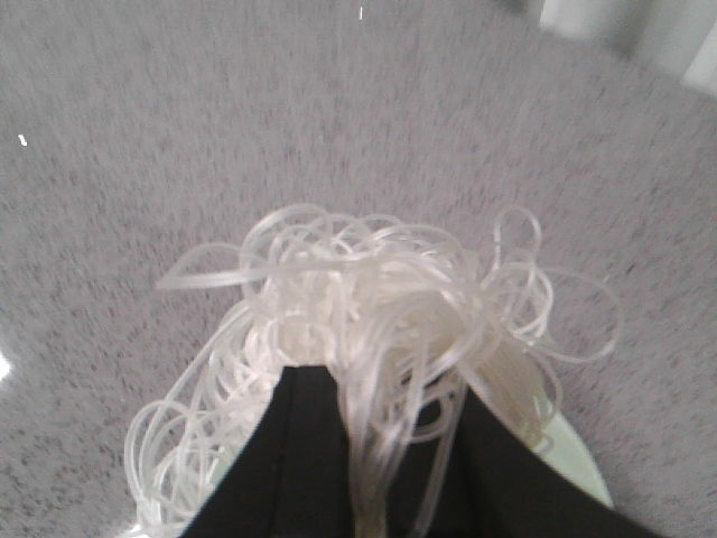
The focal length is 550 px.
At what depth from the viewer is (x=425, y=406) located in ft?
0.335

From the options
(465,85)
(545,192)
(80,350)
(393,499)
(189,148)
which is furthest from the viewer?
(465,85)

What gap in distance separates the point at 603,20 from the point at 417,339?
43.9cm

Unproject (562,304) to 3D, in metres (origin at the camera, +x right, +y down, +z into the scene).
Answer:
(0.123, 0.028, 0.327)

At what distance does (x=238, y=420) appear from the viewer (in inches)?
8.36

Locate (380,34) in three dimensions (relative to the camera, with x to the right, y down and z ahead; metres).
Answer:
(0.022, -0.194, 0.484)

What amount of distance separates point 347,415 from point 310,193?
29.0 cm

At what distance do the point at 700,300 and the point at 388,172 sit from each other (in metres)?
0.209

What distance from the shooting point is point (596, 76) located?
0.441 meters

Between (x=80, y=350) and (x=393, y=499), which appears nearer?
(x=393, y=499)

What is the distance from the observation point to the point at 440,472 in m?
0.090

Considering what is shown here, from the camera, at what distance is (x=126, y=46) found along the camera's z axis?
1.595 feet

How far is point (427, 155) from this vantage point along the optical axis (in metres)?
0.399

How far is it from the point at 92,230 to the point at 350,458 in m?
0.330

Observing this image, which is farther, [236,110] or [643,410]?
[236,110]

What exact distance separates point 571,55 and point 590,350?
26.7cm

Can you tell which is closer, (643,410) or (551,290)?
(643,410)

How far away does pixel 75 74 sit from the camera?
0.466m

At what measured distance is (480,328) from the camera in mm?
128

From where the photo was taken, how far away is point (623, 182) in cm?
37.8

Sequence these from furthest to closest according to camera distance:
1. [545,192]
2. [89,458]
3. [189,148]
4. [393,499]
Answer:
[189,148] → [545,192] → [89,458] → [393,499]

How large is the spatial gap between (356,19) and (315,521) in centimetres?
49.2

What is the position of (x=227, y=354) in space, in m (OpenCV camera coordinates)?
(-0.056, 0.043, 0.243)
